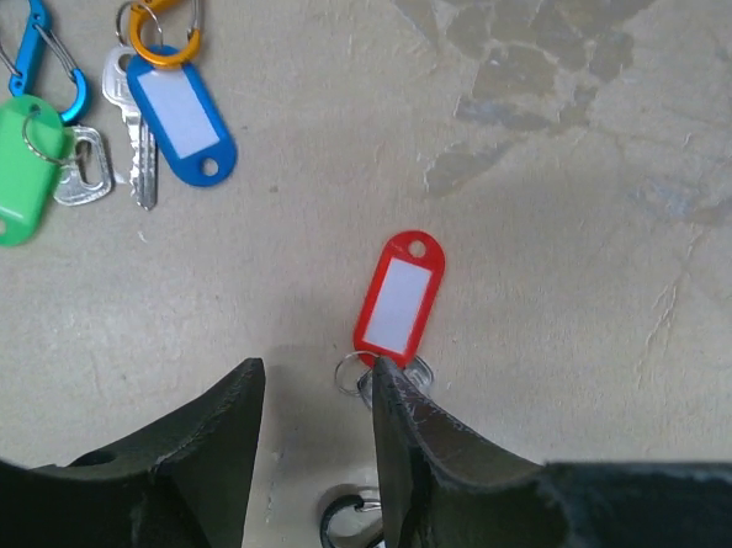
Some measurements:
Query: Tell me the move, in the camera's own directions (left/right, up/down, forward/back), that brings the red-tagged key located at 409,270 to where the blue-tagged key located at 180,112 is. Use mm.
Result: Left 76 mm, up 51 mm, back 8 mm
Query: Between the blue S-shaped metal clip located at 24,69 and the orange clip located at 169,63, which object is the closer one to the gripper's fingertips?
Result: The orange clip
